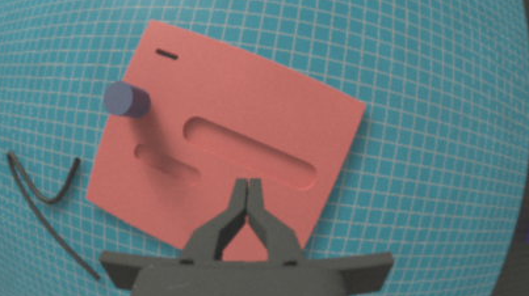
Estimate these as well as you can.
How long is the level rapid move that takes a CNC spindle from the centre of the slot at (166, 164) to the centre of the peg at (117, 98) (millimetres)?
59
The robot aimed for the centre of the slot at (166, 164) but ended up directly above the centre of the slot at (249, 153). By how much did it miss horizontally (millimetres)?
71
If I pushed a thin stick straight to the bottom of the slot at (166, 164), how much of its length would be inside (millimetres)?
3
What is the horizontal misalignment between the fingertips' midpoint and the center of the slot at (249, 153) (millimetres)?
14
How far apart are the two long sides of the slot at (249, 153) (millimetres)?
23
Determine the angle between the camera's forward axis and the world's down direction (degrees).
2
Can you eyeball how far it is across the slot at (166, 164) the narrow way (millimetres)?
15
